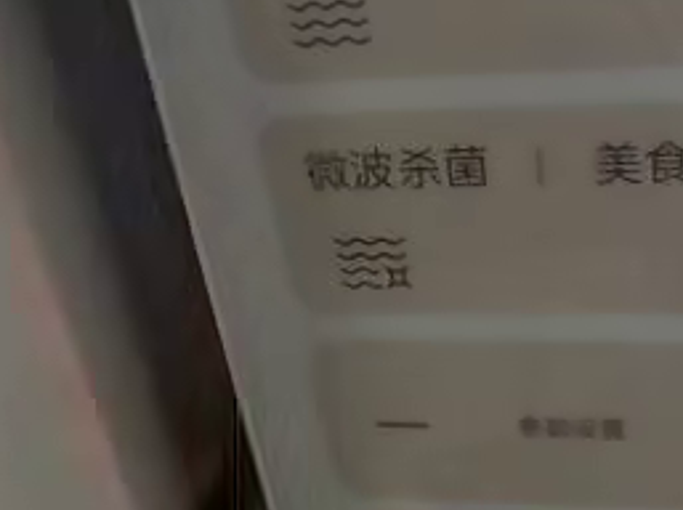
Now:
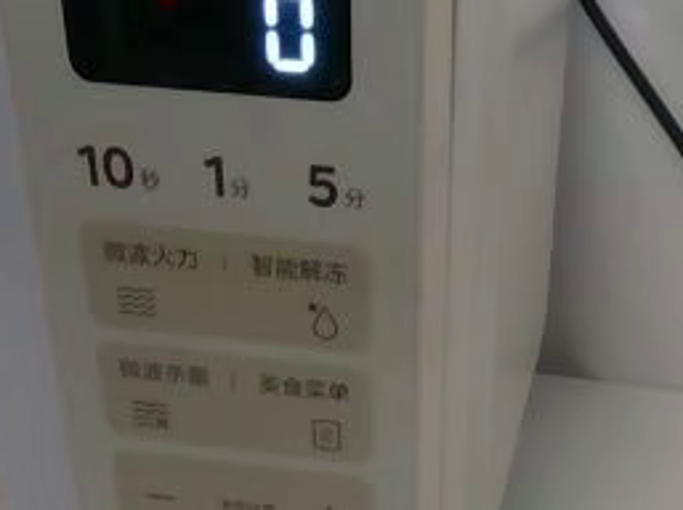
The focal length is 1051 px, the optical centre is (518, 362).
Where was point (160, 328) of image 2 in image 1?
[384, 68]
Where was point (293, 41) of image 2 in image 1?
out of view
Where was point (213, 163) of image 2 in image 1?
out of view
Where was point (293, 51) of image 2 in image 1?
out of view
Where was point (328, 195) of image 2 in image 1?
out of view
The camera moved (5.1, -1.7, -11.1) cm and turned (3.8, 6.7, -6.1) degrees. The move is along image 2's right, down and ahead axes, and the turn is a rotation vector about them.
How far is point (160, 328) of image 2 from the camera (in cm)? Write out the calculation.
In image 1: (384, 68)
Lens distortion: small
With the camera's turn undone = (384, 68) rotated by (-3.8, -6.7, 6.1) degrees = (289, 118)
Parallax in y = 118 - 328 = -210 px
Pixels from centre = 118 - 362 = -244 px
Depth = (focal length · move down - pixels from centre · move ahead) / parallax = (1051 · (-1.7) - (-244) · (-11.1)) / (-210) = (-1786.7 - 2708.4) / (-210) = -4495.1 / (-210) = 21.4 cm
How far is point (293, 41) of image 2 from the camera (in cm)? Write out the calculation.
In image 1: out of view, so can't triangulate
Depth by eye ≈ 18.3 cm
